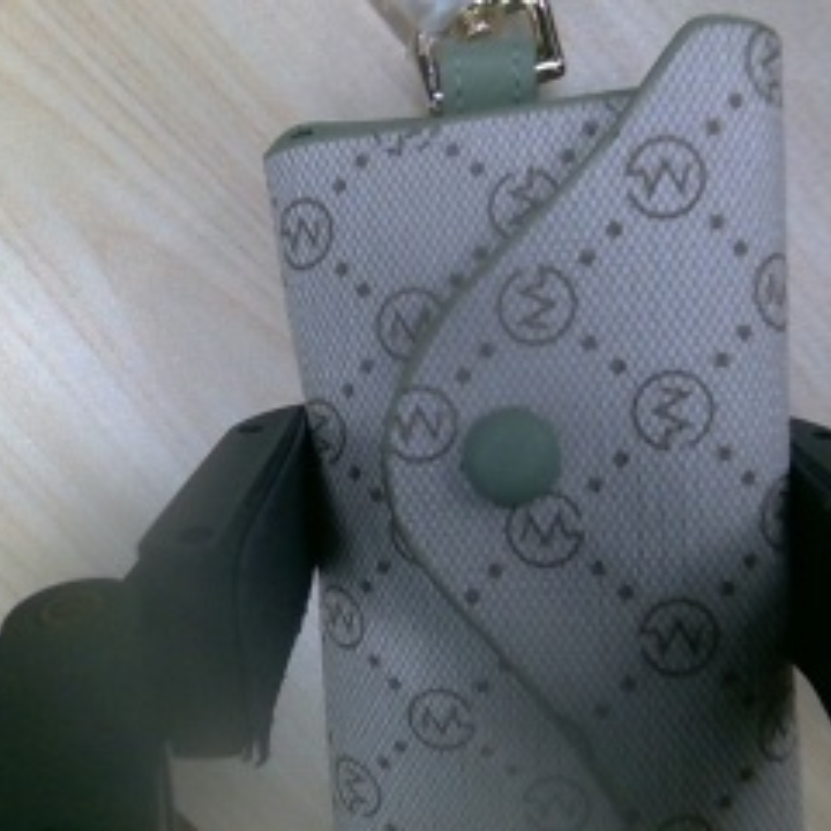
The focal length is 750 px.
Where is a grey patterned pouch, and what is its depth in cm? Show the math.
Position in the image: (534, 264)
Edge pixels: (317, 435), (784, 422)
Span in the image = sqrt((784 - 317)^2 + (435 - 422)^2) = 467 px
Actual span ≈ 5.1 cm
Distance from the camera = focal length * actual span / span in the image = 750 * 5.1 / 467 = 8.2 cm
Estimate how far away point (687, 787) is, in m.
0.081
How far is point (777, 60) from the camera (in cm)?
7.4
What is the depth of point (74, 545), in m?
0.134
